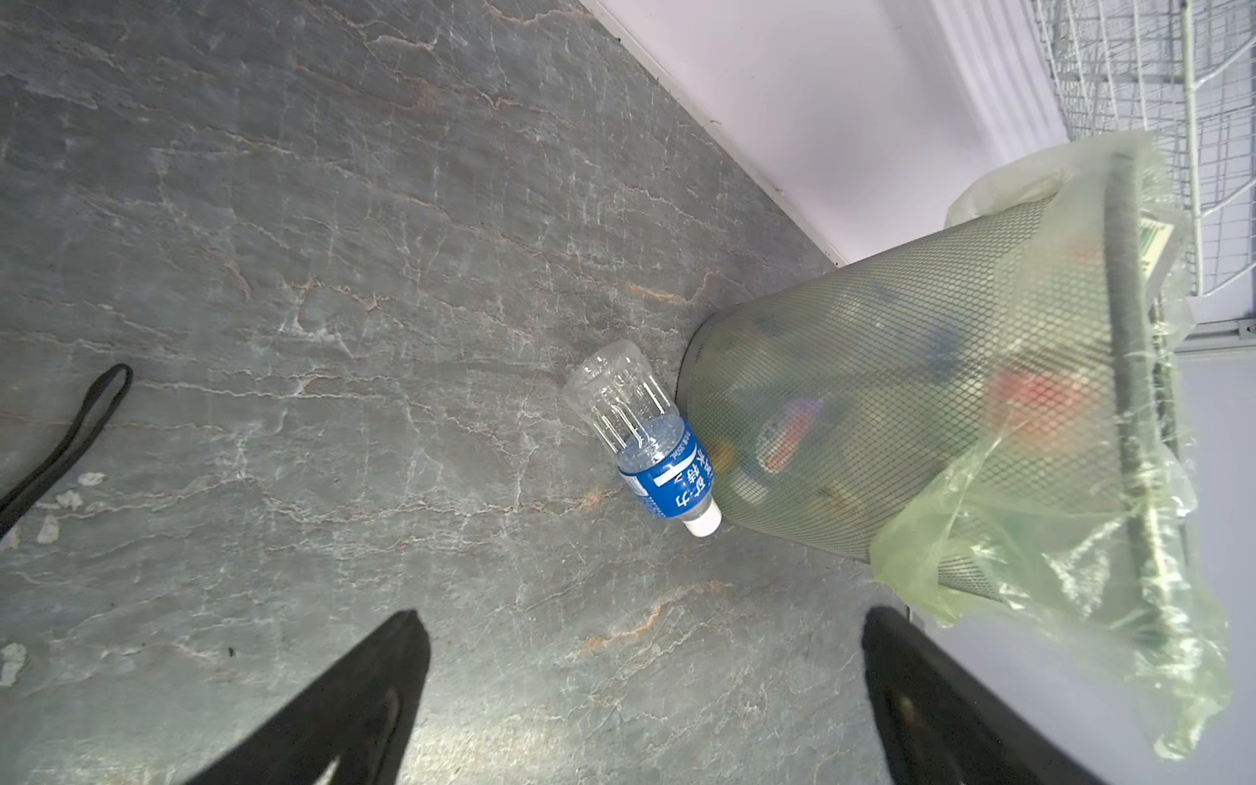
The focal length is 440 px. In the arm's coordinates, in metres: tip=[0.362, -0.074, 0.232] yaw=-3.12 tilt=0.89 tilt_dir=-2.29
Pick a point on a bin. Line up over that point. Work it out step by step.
Bin: at (882, 408)
Spot straight below the gripper: (400, 523)
Gap right in the picture ≈ 0.208 m
Gap up in the picture ≈ 0.061 m
Picture right, in the arm's axes = (cos(yaw), sin(yaw)) = (cos(-3.12), sin(-3.12)) = (-1.000, -0.022)
Picture up, in the arm's axes = (-sin(yaw), cos(yaw)) = (0.022, -1.000)
Move = gap right × picture right + gap up × picture up = 0.208 × (-1.000, -0.022) + 0.061 × (0.022, -1.000) = (-0.207, -0.066) m
Goal = tip + move = (0.362, -0.074) + (-0.207, -0.066) = (0.155, -0.140) m
Length of the move = √((-0.207)² + (-0.066)²) = 0.217 m
Lined up to begin with (within 0.02 m)? 0.217 ≥ 0.02, so no
